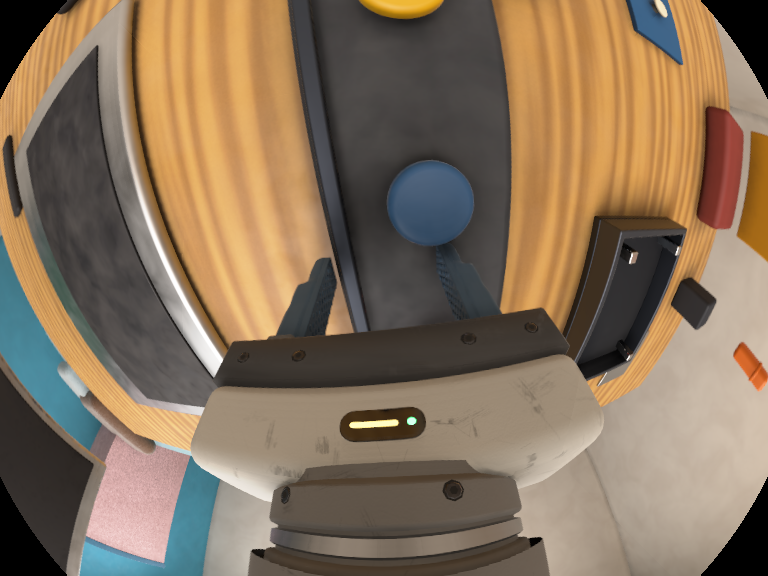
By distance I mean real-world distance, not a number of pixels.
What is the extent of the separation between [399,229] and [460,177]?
1.55 inches

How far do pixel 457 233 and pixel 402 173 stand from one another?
41mm

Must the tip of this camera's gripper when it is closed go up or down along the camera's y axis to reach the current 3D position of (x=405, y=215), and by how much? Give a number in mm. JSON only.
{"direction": "up", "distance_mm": 19}

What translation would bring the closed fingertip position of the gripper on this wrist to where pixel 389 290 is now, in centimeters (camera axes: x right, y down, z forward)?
(0.3, 1.7, 1.0)

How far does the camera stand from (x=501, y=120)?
0.115 m

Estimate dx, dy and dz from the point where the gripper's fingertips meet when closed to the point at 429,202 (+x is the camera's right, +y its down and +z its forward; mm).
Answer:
(21, -25, -47)

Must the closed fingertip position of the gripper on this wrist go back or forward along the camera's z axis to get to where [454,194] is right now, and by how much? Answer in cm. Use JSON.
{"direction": "back", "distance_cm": 4.9}

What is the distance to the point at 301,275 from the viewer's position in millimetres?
197

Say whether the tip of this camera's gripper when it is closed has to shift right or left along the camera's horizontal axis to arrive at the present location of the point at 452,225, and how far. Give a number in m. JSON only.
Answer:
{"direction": "right", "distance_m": 0.034}

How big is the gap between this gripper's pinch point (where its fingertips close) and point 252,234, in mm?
104

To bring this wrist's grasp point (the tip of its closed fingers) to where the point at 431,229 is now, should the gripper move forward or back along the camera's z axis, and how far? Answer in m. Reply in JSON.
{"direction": "back", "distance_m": 0.039}

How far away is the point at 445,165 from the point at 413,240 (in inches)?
1.60

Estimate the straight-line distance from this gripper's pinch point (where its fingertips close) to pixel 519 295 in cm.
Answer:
14.1

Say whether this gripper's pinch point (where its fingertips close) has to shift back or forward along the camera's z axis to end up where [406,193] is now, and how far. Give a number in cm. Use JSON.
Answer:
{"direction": "back", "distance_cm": 4.9}

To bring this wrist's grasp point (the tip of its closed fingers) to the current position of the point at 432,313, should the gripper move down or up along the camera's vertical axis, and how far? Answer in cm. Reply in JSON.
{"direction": "down", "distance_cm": 3.4}

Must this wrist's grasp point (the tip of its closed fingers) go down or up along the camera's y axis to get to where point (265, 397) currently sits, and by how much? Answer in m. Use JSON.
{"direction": "down", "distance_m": 0.045}

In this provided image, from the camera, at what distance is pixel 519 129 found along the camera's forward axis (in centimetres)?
14.2

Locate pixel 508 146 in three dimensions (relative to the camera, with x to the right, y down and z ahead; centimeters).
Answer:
(7.3, -8.4, 12.4)

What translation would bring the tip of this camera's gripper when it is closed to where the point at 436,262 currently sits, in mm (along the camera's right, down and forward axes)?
(33, -1, 0)

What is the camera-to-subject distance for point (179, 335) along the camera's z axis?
20.0 cm
